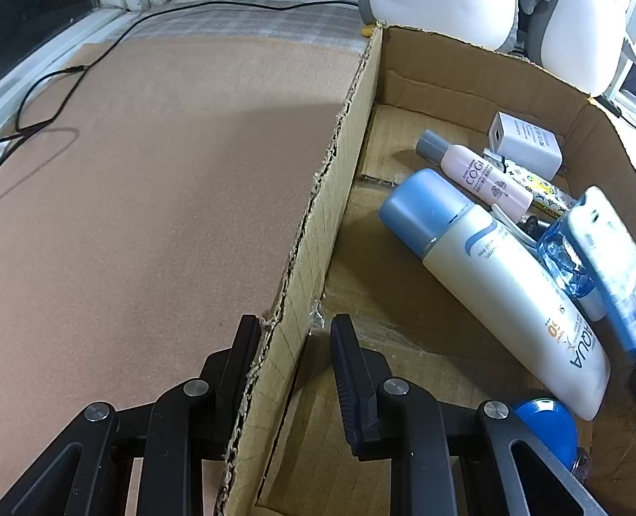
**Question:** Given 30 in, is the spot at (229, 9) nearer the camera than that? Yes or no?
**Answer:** Yes.

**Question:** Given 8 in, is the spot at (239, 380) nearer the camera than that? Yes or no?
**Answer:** Yes.

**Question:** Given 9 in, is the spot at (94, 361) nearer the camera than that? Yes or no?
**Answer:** Yes.

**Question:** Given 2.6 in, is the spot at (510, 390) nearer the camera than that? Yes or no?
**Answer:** No.

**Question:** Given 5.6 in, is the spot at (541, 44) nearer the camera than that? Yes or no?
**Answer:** No.

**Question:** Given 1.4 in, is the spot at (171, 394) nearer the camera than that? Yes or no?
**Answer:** No.

